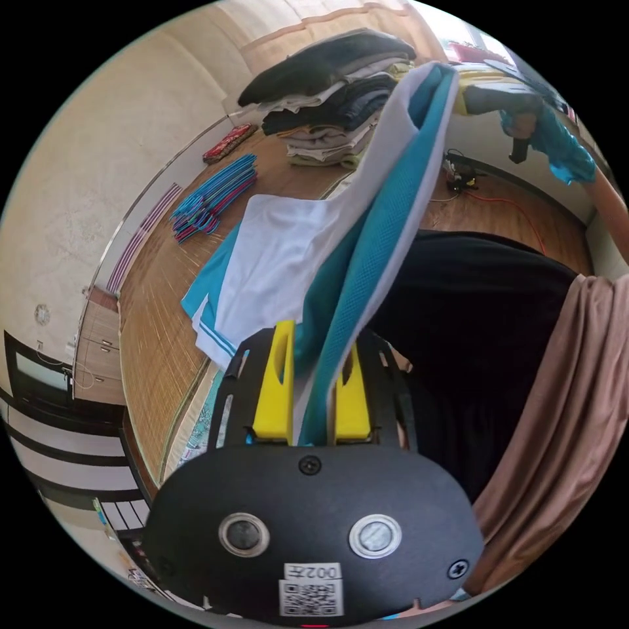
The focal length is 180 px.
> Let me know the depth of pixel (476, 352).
~15.9 cm
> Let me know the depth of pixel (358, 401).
~7.1 cm
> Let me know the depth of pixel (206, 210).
~55.9 cm
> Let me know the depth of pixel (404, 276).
~22.4 cm
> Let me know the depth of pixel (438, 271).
~19.3 cm
